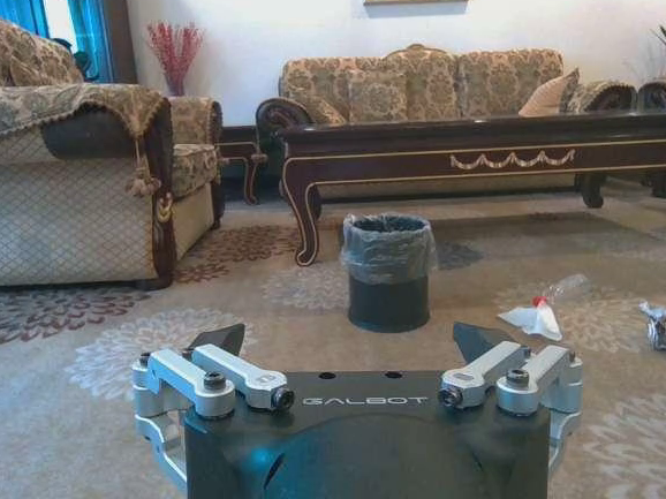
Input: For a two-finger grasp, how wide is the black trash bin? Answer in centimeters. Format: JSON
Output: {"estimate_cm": 20}
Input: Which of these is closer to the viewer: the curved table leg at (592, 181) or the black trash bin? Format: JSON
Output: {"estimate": "black trash bin"}
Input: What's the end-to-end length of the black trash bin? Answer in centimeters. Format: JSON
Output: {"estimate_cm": 32}
